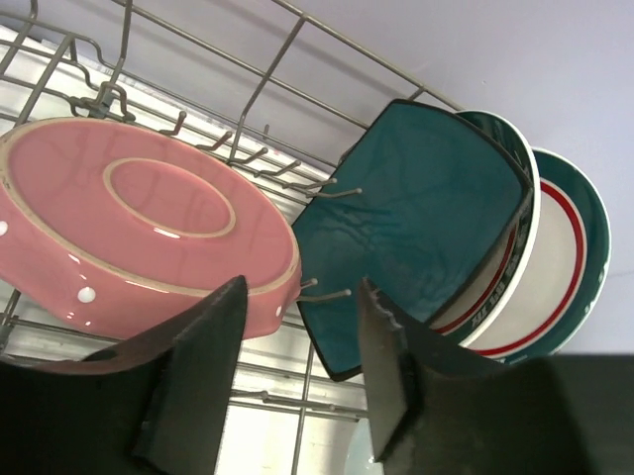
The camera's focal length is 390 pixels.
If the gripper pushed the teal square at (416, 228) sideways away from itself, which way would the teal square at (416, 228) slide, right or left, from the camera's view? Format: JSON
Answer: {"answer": "right"}
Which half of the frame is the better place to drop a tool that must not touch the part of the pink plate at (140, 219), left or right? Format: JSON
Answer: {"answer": "right"}
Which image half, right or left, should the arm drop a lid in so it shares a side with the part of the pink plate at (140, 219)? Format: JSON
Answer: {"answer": "left"}
